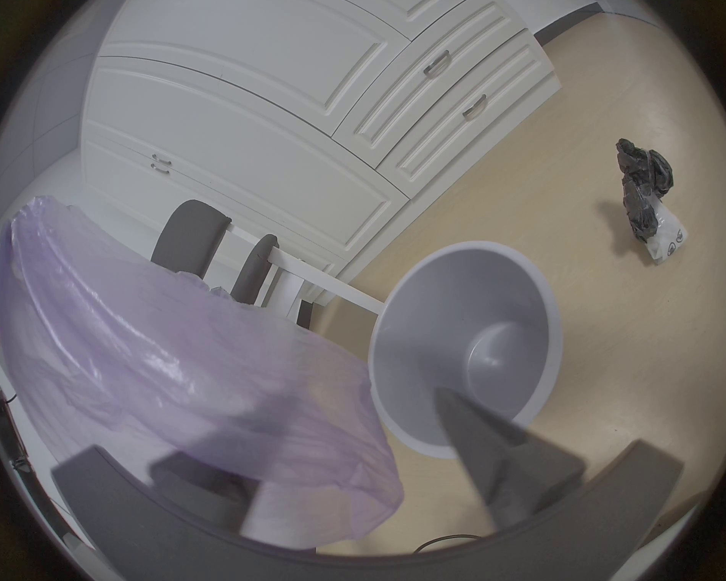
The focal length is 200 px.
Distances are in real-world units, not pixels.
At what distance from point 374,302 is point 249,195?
26.47 inches

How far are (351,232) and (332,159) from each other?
0.999 feet

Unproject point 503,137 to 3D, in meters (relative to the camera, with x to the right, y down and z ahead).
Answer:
(0.506, -0.550, 0.505)

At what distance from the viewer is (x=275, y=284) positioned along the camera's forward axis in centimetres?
31.1

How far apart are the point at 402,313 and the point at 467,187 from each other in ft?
1.886

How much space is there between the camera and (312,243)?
0.853 m

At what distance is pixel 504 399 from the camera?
0.914 feet

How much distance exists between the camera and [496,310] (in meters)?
0.297

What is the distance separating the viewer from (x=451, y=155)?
57.5cm

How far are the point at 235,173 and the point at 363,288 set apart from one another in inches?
27.97

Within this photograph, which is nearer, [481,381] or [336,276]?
[481,381]

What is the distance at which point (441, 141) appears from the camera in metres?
0.541

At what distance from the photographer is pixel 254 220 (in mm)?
748

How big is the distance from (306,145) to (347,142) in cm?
13.5

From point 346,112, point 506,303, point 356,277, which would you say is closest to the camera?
point 506,303

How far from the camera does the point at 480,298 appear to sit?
28.2cm

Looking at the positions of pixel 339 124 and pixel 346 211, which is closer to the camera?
pixel 339 124

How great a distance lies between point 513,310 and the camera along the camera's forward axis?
10.49 inches

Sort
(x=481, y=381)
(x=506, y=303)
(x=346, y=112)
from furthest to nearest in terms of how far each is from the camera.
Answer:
1. (x=346, y=112)
2. (x=481, y=381)
3. (x=506, y=303)

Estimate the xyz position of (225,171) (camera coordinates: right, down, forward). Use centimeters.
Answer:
(-51.6, -44.6, 58.1)

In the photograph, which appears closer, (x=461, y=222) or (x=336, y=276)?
(x=461, y=222)

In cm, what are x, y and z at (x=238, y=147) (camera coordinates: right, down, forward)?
(-43.6, -49.8, 52.6)

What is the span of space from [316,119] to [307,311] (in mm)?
1080
